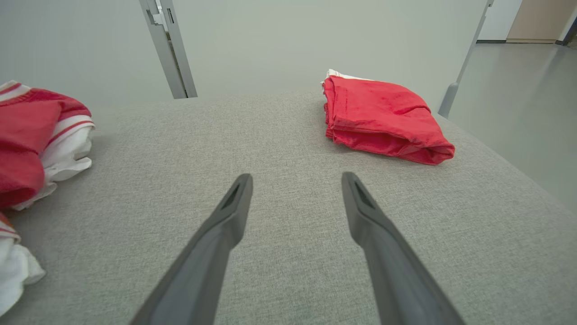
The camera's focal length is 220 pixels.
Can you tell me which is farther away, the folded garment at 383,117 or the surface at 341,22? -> surface at 341,22
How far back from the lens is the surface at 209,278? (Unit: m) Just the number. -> 0.065
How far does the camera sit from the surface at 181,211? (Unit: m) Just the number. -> 0.207
